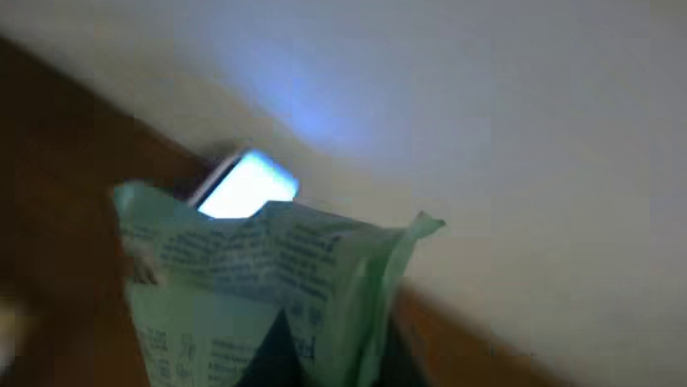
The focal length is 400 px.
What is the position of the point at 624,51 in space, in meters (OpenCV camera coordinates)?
(0.170, -0.086, 0.246)

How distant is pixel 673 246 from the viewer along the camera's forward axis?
33.3cm

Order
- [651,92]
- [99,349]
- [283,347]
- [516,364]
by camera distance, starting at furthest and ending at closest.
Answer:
[516,364] → [99,349] → [651,92] → [283,347]

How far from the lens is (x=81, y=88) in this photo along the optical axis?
0.448 metres

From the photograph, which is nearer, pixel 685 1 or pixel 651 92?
pixel 685 1

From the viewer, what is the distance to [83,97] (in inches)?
17.46

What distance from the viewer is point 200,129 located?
456mm

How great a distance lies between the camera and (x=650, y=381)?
48.0cm

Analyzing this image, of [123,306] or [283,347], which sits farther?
[123,306]

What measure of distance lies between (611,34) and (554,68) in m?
0.036

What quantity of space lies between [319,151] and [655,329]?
14.94 inches

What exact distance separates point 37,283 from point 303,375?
1.252 ft

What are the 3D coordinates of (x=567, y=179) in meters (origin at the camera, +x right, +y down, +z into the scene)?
(0.178, -0.012, 0.325)

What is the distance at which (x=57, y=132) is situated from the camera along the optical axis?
0.412 metres

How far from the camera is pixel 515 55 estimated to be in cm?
27.1

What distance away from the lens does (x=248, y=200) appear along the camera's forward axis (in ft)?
1.234

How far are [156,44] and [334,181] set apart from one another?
0.226 meters

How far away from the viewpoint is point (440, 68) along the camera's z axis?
0.975ft

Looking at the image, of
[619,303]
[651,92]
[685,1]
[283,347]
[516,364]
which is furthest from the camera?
[516,364]

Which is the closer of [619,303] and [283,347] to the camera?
[283,347]

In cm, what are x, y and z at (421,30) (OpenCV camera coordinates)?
(5.4, -11.5, 28.2)

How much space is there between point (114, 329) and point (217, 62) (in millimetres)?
257

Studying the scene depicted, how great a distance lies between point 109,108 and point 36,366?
274 mm
